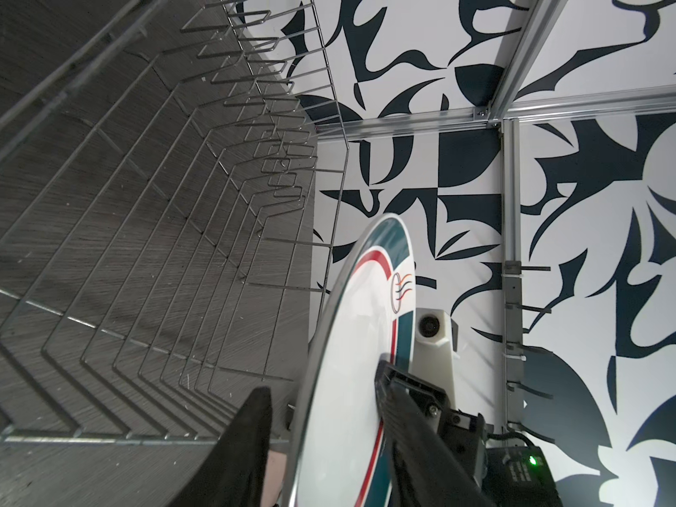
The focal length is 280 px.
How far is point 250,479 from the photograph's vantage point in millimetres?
76

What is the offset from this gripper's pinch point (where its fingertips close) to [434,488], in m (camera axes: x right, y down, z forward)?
(0.025, -0.002, -0.034)

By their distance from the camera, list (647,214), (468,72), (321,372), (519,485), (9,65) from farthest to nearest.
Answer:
(647,214) > (468,72) > (519,485) > (9,65) > (321,372)

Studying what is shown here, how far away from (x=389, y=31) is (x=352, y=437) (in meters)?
0.526

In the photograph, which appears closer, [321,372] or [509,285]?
[321,372]

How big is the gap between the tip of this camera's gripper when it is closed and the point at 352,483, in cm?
9.8

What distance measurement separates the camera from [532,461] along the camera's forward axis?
0.821 ft

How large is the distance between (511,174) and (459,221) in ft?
0.448

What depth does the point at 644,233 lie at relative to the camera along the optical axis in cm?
58.6

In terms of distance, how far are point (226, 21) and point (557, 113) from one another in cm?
67.1

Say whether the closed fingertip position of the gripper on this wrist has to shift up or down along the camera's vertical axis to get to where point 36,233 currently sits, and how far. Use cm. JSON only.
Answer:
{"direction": "up", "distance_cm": 6.0}

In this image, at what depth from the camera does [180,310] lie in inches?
11.98

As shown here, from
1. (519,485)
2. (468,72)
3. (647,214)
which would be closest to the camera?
(519,485)

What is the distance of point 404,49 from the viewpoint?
1.610 feet

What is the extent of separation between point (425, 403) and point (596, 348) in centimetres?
58.3

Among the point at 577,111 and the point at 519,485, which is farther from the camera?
the point at 577,111

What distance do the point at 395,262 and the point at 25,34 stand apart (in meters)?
0.280

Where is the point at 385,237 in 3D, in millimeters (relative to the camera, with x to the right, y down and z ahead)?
(27, -9, 164)

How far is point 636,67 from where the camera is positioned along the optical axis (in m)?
0.512

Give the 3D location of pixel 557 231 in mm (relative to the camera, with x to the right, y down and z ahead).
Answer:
(465, -45, 622)

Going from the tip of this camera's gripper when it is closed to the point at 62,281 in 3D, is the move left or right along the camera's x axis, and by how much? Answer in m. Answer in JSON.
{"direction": "left", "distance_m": 0.196}

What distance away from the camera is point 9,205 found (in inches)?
6.62

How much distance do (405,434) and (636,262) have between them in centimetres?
76.4

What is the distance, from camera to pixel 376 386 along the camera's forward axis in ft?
0.638

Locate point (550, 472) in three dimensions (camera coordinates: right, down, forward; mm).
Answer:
(170, 165, 242)

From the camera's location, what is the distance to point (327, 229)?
757mm

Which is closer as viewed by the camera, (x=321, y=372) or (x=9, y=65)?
(x=321, y=372)
